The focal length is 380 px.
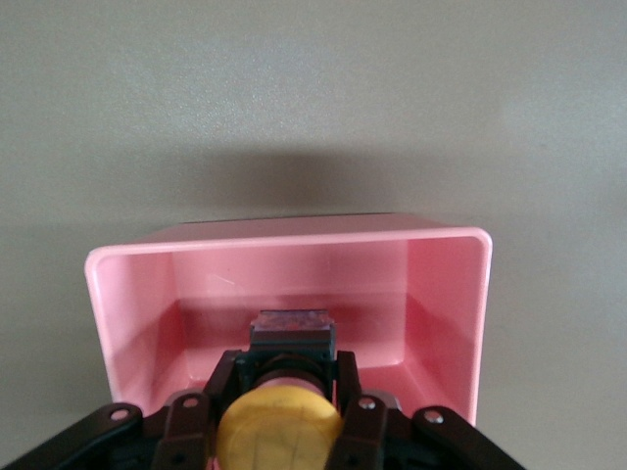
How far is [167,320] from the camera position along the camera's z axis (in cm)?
19.0

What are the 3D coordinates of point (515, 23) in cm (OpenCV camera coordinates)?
(10.2, -10.9, 19.2)

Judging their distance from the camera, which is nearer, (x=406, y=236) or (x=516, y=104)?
(x=406, y=236)

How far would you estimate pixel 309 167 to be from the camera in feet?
0.653

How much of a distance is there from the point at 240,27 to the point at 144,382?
0.551 feet

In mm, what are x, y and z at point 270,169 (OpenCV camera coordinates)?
(-23, -35, 197)

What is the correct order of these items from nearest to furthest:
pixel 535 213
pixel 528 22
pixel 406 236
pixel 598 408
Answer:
pixel 406 236, pixel 528 22, pixel 535 213, pixel 598 408

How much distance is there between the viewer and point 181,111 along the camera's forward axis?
18.6cm

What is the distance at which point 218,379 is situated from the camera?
0.131m

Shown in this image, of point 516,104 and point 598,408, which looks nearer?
point 516,104

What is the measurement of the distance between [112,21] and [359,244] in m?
0.161

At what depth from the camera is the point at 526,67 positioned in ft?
0.649

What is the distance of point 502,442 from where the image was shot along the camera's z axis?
0.839 ft

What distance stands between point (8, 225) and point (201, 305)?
0.105 metres

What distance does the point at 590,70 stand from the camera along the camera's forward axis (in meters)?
0.201

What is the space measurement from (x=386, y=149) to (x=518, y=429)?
0.210m

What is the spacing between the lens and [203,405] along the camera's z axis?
11.3 centimetres

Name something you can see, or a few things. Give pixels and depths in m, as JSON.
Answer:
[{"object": "yellow button", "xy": [279, 431], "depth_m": 0.108}, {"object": "pink box", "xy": [445, 294], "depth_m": 0.173}]
